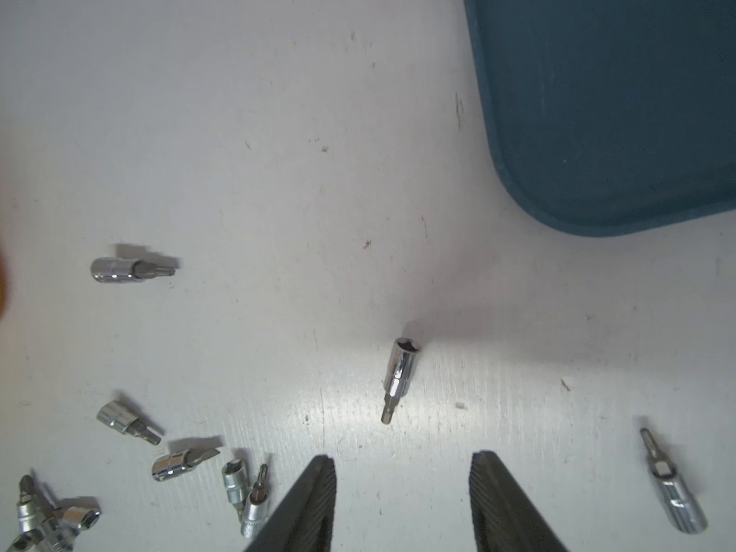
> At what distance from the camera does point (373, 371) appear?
The distance between the lens and point (373, 371) is 0.136 m.
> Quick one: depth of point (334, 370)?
The distance from the camera to point (334, 370) comes out to 0.140 m.
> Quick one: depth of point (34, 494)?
The camera is separated from point (34, 494) by 0.193 m.
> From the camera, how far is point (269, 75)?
The photo places point (269, 75) at a depth of 0.128 m.
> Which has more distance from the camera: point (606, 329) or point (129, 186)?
Comparing point (606, 329) and point (129, 186), the more distant object is point (129, 186).
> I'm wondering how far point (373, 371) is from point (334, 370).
Taking depth into account, point (334, 370) and point (373, 371) are 0.018 m apart.
